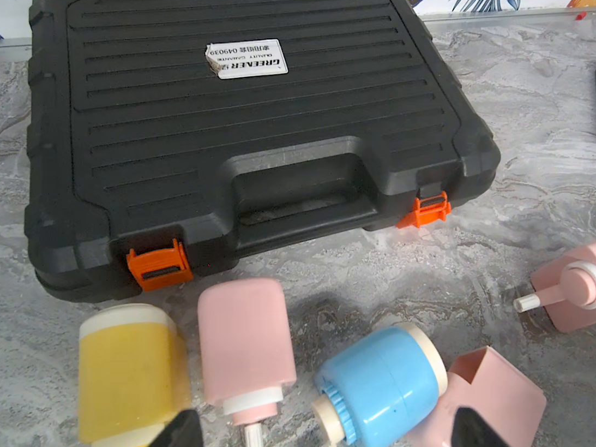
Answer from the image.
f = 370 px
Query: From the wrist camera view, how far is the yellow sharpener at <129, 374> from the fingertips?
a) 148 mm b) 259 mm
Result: a
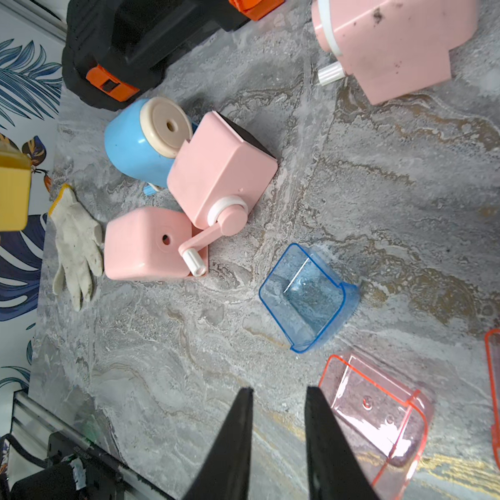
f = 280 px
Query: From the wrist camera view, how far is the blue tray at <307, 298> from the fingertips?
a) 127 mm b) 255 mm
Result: a
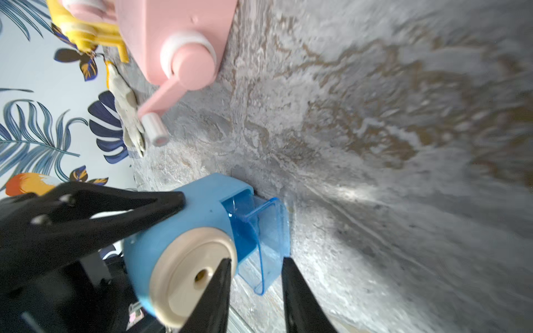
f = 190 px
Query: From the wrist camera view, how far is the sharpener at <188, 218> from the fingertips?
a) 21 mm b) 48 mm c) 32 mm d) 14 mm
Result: b
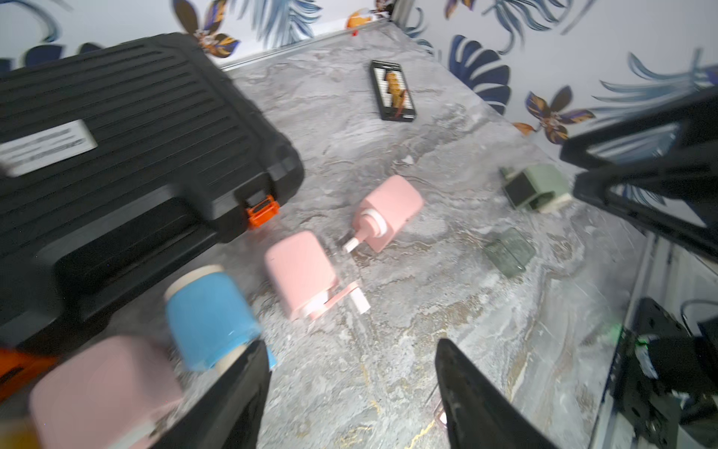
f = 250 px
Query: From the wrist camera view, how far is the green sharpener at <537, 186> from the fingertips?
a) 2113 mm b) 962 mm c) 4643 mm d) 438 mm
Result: d
